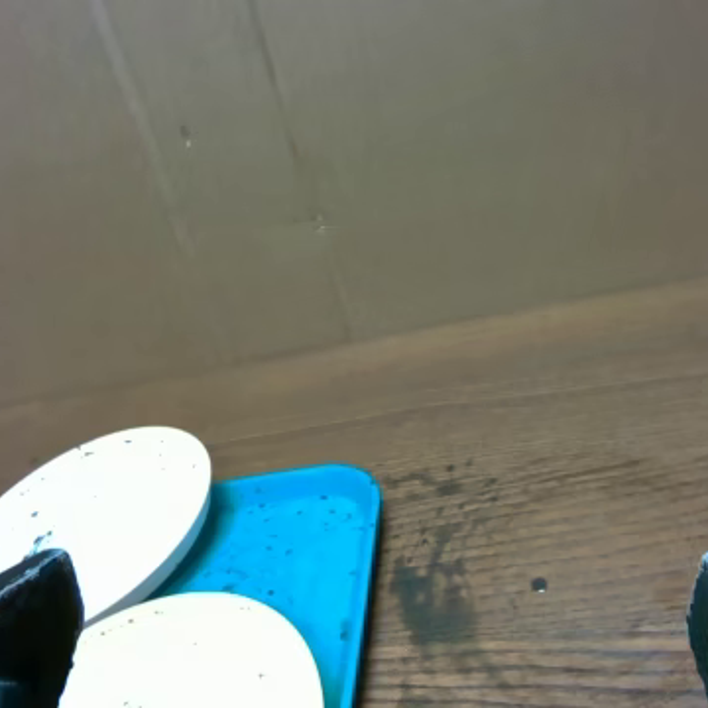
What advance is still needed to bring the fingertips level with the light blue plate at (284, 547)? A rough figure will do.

About 229 mm

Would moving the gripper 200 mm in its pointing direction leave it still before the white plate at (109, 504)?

Yes

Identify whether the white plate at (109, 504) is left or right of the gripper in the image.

Left

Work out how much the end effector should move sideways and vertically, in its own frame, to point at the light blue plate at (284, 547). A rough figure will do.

61 mm left, 197 mm down

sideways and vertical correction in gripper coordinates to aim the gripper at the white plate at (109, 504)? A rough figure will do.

200 mm left, 222 mm down

